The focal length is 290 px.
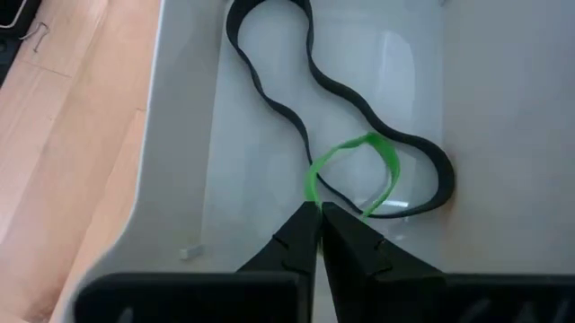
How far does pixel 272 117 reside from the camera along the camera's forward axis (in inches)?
6.43

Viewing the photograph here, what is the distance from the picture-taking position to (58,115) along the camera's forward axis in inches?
7.02

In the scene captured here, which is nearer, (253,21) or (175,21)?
(175,21)

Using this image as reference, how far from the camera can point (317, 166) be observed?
155mm

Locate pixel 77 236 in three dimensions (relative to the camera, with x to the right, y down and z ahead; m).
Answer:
(-0.123, 0.042, 0.168)

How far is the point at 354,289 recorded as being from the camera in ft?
0.227

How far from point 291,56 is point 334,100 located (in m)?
0.035

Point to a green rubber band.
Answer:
(354, 175)

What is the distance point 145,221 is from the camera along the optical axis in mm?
112

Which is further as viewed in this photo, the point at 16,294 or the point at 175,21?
the point at 16,294

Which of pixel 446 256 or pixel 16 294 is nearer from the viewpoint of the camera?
pixel 446 256

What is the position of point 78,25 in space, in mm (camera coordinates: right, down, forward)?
(-135, -89, 185)

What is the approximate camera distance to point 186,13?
0.429 feet

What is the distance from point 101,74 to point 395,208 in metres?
0.191

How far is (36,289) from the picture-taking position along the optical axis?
166 millimetres

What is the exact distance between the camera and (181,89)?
132 mm

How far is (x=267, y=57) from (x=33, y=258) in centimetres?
18.0

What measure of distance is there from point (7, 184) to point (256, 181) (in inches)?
6.09
